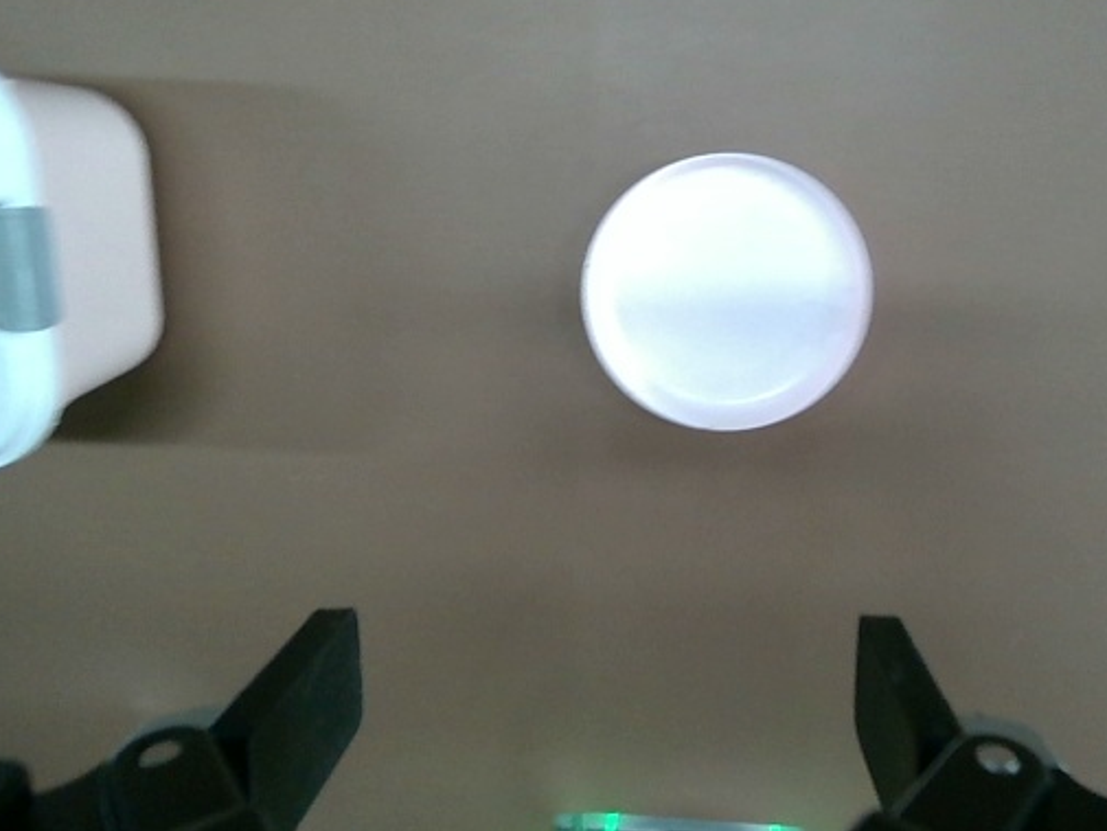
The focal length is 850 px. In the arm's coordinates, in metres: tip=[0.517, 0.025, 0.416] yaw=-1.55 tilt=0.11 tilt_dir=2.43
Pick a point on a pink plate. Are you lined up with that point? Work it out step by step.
Pink plate: at (724, 294)
Where the gripper would land: (693, 293)
Offset right in the picture: about 0.021 m
Offset up in the picture: about 0.000 m
Picture right, in the arm's axes = (cos(yaw), sin(yaw)) = (cos(-1.55), sin(-1.55)) = (0.021, -1.000)
Picture up, in the arm's axes = (-sin(yaw), cos(yaw)) = (1.000, 0.021)
Move = offset right * picture right + offset up * picture up = 0.021 * (0.021, -1.000) + 0.000 * (1.000, 0.021) = (0.000, -0.021) m
Target = tip + move = (0.517, 0.025) + (0.000, -0.021) = (0.517, 0.004) m
Length of the move = sqrt(0.000^2 + (-0.021)^2) = 0.021 m
Lined up (within 0.02 m)? 0.021 >= 0.02, so no
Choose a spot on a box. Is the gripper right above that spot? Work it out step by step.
Box: at (31, 301)
Where the gripper would land: (693, 293)
Offset right in the picture: about -0.342 m
Offset up in the picture: about 0.020 m
Picture right, in the arm's axes = (cos(yaw), sin(yaw)) = (cos(-1.55), sin(-1.55)) = (0.021, -1.000)
Picture up, in the arm's axes = (-sin(yaw), cos(yaw)) = (1.000, 0.021)
Move = offset right * picture right + offset up * picture up = -0.342 * (0.021, -1.000) + 0.020 * (1.000, 0.021) = (0.013, 0.342) m
Target = tip + move = (0.517, 0.025) + (0.013, 0.342) = (0.530, 0.367) m
Length of the move = sqrt(0.013^2 + 0.342^2) = 0.342 m
Lined up (within 0.02 m)? 0.342 >= 0.02, so no
